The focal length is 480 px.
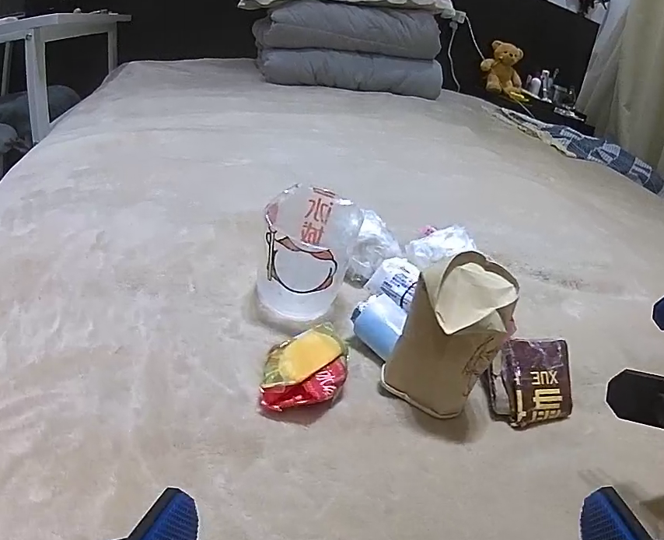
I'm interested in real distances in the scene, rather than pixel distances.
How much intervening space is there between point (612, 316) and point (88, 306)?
1.490ft

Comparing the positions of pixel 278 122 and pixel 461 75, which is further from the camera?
pixel 461 75

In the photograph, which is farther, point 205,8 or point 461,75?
point 461,75

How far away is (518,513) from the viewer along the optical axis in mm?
221

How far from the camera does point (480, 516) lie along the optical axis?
0.216 meters

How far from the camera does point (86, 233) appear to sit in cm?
38.1

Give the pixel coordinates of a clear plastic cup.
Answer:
(305,265)

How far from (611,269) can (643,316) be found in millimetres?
94

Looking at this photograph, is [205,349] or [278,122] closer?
[205,349]

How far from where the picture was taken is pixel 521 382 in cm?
28.4

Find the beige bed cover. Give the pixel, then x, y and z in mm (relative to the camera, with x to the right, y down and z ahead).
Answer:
(80, 339), at (-167, 38, 284)

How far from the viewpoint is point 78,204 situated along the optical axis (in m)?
0.440

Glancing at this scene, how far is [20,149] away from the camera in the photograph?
1.161m

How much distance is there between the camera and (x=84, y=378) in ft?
0.833

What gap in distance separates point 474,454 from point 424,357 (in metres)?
0.064

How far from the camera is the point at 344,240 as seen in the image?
32.4cm

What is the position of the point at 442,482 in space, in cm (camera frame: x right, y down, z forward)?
(5.8, 11.2, 23.2)

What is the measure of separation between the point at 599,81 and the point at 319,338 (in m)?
2.274

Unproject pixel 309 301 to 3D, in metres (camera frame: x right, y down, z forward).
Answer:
(-0.015, 0.021, 0.326)
